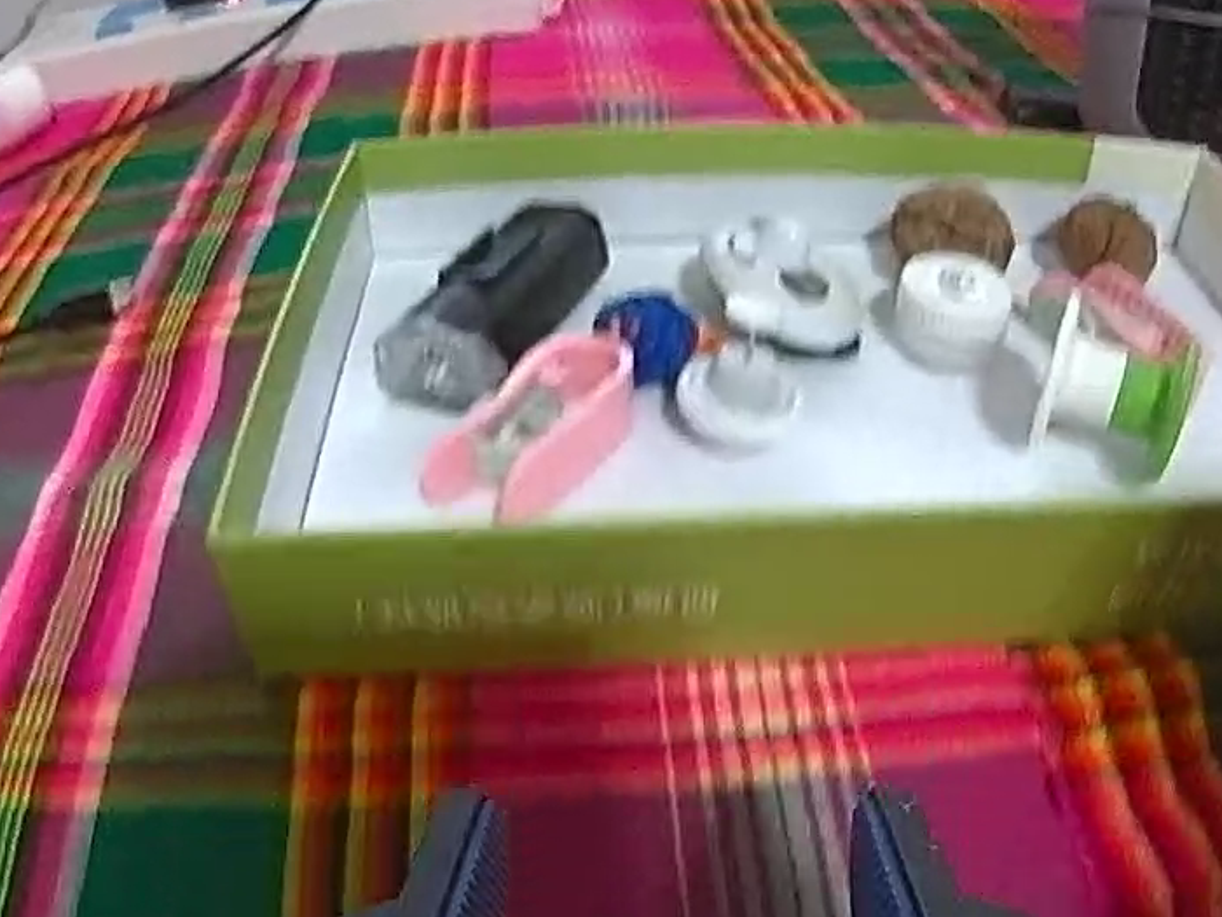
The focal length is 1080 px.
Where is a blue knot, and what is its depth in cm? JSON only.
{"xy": [652, 320], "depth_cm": 22.2}
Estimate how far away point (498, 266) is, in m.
0.23
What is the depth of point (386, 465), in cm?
21.6
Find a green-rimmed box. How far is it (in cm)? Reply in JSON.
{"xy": [845, 526], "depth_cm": 16.1}
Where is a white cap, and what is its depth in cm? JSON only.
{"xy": [952, 313], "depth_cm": 23.2}
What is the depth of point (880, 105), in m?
0.36
